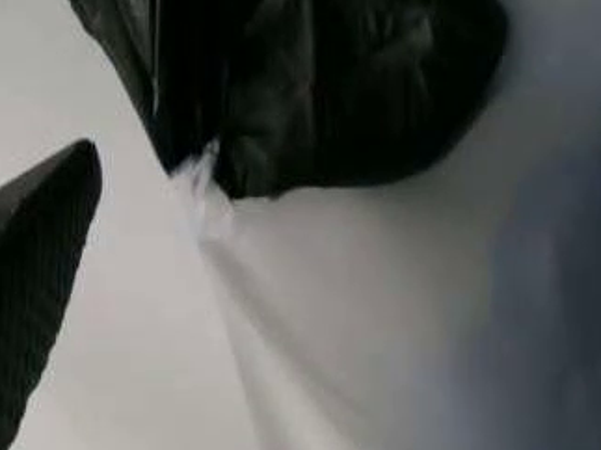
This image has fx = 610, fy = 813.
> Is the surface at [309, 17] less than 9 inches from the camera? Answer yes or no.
Yes.
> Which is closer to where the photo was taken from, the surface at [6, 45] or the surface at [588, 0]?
The surface at [588, 0].
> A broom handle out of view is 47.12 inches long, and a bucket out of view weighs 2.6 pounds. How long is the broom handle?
47.12 inches
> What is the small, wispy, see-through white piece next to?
It is next to the shiny black plastic-looking material.
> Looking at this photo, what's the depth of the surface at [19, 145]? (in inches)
10.3 inches.
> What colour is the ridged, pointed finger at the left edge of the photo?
Black
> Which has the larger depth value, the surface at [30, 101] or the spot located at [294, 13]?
The surface at [30, 101].
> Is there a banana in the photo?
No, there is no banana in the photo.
